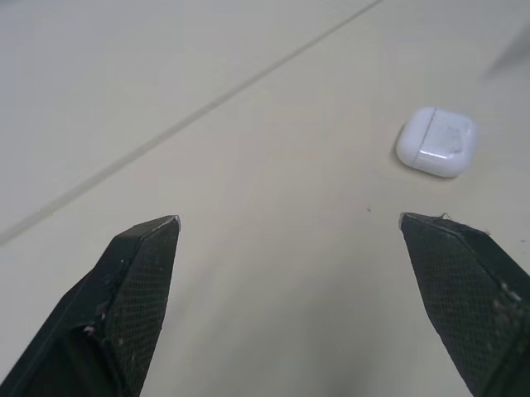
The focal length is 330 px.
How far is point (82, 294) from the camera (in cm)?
6.0
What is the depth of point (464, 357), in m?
0.070
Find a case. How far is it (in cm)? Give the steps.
Location: (436, 141)
Edges: (402, 131), (473, 152)
Span in the image = √((473 − 402)² + (152 − 131)²) = 74 px
Physical span ≈ 4.5 cm
Depth = focal length × physical span ÷ span in the image = 330 × 4.5 ÷ 74 = 20.1 cm
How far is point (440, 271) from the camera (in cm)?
7.9
